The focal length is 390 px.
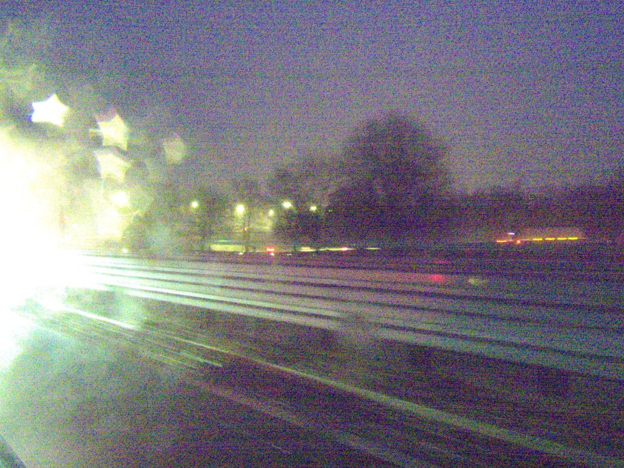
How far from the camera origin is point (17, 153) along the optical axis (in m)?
41.0

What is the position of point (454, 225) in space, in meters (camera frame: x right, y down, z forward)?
(12.56, -0.75, 35.23)

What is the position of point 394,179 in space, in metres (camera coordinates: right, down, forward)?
(7.68, -4.93, 37.15)

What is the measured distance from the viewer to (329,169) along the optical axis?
3570 centimetres

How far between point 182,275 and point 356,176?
28132 millimetres

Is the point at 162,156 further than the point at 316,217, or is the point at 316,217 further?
the point at 316,217

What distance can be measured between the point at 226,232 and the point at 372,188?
76.0ft

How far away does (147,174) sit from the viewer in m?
49.7

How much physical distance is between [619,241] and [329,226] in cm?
2409

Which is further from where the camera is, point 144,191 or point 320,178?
point 144,191

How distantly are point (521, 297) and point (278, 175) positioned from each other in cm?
3640

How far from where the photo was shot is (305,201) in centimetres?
3588

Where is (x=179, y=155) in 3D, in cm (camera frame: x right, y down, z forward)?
(-1015, -586, 2946)

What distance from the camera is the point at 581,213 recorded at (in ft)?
197

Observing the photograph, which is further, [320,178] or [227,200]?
[227,200]

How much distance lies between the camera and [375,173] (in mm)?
36058

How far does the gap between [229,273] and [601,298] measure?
12.1 ft

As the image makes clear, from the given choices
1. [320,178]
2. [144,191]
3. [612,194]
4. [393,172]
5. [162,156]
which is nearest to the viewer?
[162,156]

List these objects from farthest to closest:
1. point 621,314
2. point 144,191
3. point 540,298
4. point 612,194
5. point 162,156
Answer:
point 612,194 → point 144,191 → point 162,156 → point 540,298 → point 621,314

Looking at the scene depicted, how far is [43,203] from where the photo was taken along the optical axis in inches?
1735

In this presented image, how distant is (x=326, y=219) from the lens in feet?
116

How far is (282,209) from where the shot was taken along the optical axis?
35.9 meters

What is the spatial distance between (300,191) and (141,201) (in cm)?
2305
